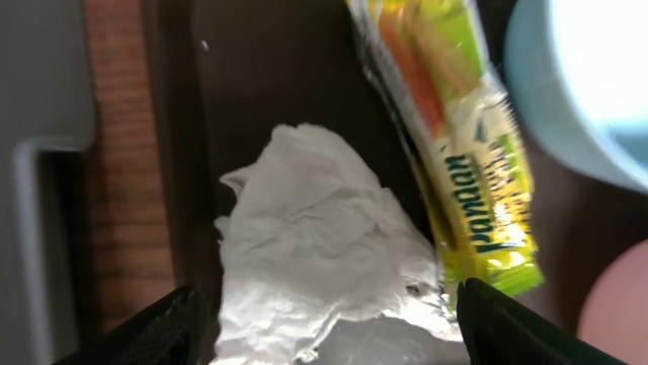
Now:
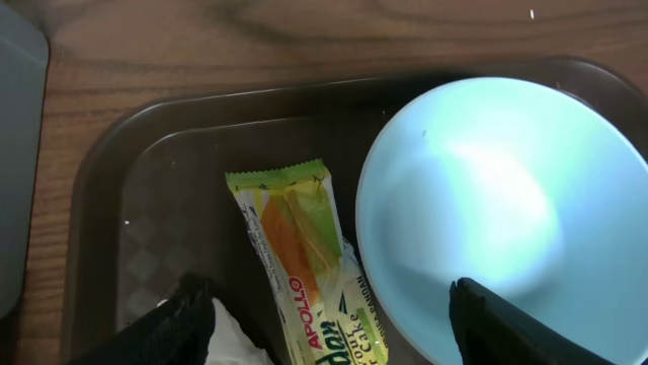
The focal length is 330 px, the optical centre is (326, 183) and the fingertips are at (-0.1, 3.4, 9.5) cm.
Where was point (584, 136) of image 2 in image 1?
out of view
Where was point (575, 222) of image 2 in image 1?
out of view
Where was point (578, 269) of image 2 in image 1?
out of view
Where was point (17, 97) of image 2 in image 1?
out of view
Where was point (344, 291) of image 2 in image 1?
[482, 117]
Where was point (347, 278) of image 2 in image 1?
[489, 101]
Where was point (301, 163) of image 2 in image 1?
out of view
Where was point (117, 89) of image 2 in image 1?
out of view
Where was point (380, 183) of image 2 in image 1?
out of view
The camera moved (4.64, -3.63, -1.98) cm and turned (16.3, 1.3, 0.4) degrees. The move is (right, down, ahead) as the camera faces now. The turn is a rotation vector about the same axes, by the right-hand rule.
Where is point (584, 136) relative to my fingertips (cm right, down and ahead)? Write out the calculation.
Same point in image 1: out of view, so can't triangulate
Depth ~ 13.7 cm
Right of the camera ~ 10.9 cm
Down from the camera ~ -2.0 cm
From the fingertips = (right, down, depth) - fingertips = (10.9, -2.0, 13.7) - (-0.1, 3.4, 9.5) = (11.0, -5.4, 4.2) cm
Between the fingers? no
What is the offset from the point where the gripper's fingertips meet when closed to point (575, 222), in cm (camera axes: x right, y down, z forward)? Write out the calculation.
Same point in image 1: out of view, so can't triangulate
Depth ~ 15.2 cm
Right of the camera = (x - centre x) * depth / focal length = (575 - 326) * 15.2 / 330 = 11.5 cm
Down from the camera = (y - centre y) * depth / focal length = (222 - 183) * 15.2 / 330 = 1.8 cm
From the fingertips = (right, down, depth) - fingertips = (11.5, 1.8, 15.2) - (-0.1, 3.4, 9.5) = (11.6, -1.6, 5.7) cm
Between the fingers? no
